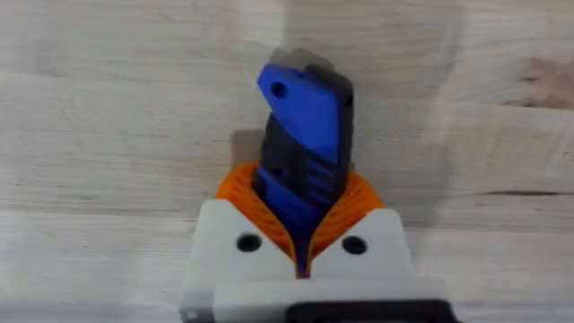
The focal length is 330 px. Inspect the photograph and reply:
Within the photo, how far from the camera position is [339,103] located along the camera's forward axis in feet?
0.50

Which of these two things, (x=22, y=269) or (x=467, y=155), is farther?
(x=22, y=269)

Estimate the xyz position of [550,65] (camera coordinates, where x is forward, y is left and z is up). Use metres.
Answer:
(0.173, -0.137, 0.049)

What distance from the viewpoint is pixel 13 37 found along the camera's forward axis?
0.15m

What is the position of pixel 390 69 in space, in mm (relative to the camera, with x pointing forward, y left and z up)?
(171, -52, 45)

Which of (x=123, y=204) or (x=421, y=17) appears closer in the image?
(x=421, y=17)

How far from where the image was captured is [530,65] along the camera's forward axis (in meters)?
0.17

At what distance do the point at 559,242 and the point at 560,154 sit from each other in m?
0.08

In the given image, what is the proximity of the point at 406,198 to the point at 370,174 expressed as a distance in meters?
0.03

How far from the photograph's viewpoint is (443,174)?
20.8cm

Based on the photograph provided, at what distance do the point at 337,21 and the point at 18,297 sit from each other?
0.30 m

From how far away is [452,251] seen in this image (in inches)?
9.61

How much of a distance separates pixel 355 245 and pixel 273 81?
84mm

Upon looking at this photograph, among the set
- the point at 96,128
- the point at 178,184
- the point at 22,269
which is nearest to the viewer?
the point at 96,128

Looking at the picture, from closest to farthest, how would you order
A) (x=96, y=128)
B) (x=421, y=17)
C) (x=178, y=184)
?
(x=421, y=17)
(x=96, y=128)
(x=178, y=184)

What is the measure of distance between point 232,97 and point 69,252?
167 mm

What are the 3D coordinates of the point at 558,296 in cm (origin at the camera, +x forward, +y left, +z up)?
(27.7, -22.6, -11.8)

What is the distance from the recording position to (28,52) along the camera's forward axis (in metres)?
0.16

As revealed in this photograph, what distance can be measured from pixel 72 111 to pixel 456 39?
20.3 cm

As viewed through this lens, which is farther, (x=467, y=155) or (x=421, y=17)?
(x=467, y=155)

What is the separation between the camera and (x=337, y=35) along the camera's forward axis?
0.16 meters

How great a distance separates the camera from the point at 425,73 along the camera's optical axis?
0.567ft

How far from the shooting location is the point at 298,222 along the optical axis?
16.9 cm
